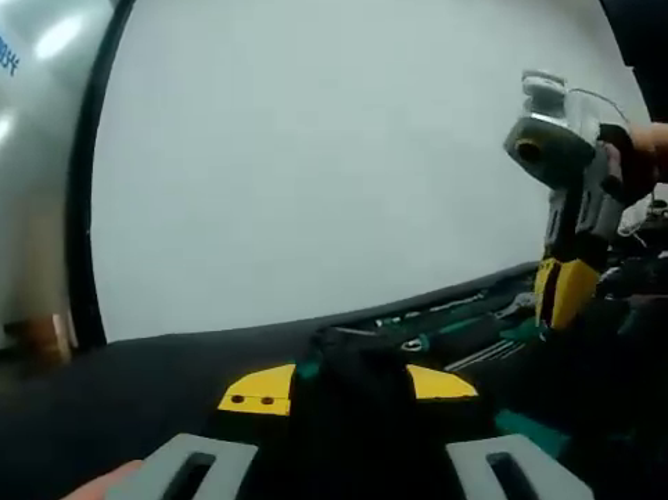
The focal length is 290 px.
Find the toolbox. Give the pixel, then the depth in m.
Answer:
(478, 322), 0.254 m

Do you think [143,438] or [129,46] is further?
[129,46]

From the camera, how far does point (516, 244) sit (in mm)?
773

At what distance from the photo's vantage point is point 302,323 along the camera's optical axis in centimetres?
56.6

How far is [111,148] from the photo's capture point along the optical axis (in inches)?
21.25

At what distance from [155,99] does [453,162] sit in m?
0.811

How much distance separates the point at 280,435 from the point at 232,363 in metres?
0.319

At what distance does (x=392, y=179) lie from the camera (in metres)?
0.690

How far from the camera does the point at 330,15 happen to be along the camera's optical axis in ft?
2.224

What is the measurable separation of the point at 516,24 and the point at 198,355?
5.584 feet

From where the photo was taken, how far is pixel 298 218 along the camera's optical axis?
63.8 centimetres

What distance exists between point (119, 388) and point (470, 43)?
1295 millimetres

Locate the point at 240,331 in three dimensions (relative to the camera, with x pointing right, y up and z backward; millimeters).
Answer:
(-187, -163, -551)

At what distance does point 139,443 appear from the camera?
14.7cm

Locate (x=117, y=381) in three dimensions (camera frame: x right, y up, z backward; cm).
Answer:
(-27.6, -16.9, -26.9)

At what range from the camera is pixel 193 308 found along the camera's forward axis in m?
0.578

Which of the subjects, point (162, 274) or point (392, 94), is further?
point (392, 94)
